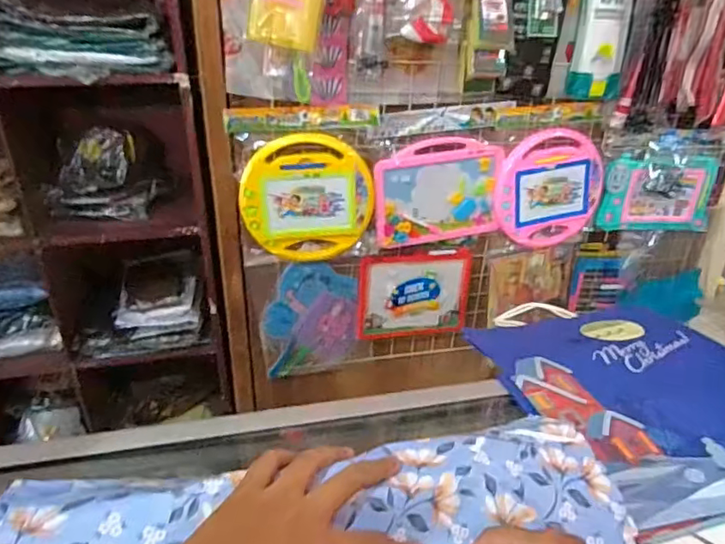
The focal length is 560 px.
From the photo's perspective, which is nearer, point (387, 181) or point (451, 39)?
point (451, 39)

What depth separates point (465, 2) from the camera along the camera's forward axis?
3.460ft

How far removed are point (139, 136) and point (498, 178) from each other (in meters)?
0.814

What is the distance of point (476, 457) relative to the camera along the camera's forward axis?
1.261ft

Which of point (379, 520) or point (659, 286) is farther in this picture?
point (659, 286)

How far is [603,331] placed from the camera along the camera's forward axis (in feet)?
2.165

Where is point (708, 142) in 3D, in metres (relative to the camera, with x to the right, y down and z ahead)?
(0.833, -0.313, 1.318)

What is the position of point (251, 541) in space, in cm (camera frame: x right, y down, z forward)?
(-5.8, 14.2, 29.5)

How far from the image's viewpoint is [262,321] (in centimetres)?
135.8

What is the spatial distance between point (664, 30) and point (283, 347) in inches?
43.21

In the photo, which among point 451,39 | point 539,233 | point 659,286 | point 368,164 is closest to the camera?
point 451,39

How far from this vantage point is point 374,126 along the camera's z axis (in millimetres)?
1175

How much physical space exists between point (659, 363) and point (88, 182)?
45.35 inches

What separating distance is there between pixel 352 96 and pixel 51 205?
69.2 cm

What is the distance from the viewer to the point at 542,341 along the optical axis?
0.643 meters

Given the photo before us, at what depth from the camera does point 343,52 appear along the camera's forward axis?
108.6 cm

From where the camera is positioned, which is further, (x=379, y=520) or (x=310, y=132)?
(x=310, y=132)

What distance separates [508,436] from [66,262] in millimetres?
1137

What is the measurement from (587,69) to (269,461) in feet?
3.722

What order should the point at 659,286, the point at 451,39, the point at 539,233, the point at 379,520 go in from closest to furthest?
1. the point at 379,520
2. the point at 451,39
3. the point at 539,233
4. the point at 659,286

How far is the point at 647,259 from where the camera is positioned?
147.4 cm

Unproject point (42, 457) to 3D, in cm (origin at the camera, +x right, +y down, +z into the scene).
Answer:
(-27.3, 15.9, 48.5)

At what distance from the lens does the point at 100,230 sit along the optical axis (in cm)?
123.8
